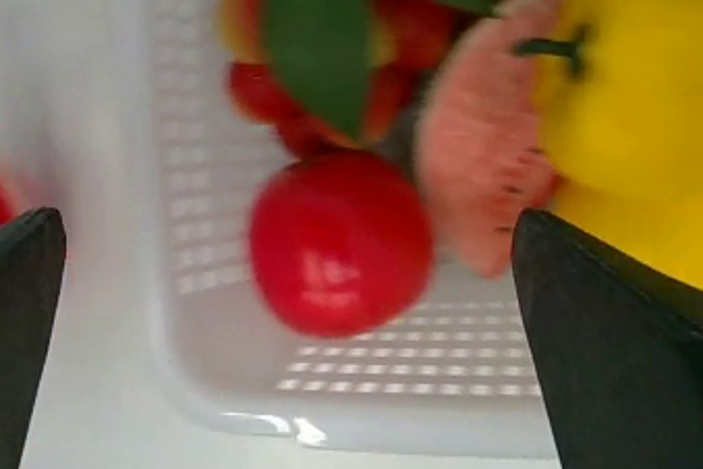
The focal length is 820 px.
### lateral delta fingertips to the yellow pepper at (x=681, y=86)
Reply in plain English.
Measured sideways from the fingers, the position of the yellow pepper at (x=681, y=86) is 0.110m to the right.

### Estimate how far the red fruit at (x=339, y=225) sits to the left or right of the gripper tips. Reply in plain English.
Relative to the jaws, the side-to-side position of the red fruit at (x=339, y=225) is 0.019m to the right.

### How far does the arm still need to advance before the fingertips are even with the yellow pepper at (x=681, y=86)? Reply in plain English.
Measured along the approach axis, the fingertips are short of the yellow pepper at (x=681, y=86) by 0.072m.

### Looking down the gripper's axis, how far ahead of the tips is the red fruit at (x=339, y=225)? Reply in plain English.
The approach depth from the fingertips to the red fruit at (x=339, y=225) is about 0.092m.

